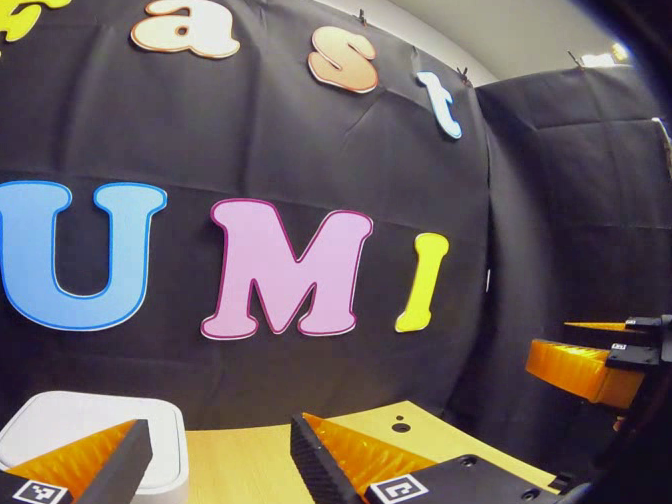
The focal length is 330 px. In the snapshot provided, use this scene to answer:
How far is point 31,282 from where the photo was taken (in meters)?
0.37

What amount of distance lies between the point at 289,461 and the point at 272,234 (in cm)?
57.1

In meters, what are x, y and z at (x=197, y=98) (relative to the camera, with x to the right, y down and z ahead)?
(-0.234, -0.337, 0.500)

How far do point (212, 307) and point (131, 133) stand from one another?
405mm

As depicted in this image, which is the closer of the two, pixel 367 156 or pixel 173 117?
pixel 173 117

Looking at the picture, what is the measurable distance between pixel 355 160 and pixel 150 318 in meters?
0.57

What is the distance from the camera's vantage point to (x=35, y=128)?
1.117 feet

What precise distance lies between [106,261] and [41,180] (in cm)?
21.5

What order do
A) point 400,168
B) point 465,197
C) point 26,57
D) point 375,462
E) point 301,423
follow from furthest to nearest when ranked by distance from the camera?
point 465,197 > point 400,168 > point 26,57 > point 301,423 > point 375,462

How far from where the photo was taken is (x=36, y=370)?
15.20 inches

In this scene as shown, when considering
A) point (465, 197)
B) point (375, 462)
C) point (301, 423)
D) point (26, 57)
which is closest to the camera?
point (375, 462)

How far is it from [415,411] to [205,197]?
0.90 metres

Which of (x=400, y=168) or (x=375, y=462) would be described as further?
(x=400, y=168)

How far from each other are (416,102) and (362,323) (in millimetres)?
680

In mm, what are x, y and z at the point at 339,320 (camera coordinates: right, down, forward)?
(13, 171, 705)

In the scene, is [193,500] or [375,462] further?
[193,500]

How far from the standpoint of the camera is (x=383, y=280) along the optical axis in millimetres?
757

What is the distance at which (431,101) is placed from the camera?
0.84 m

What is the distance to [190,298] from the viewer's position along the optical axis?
1.771ft

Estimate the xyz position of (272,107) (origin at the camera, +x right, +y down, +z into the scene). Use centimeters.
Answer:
(-10.5, -33.0, 57.8)

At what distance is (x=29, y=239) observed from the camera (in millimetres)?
361

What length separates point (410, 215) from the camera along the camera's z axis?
2.562 ft

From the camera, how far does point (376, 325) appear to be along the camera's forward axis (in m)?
0.77
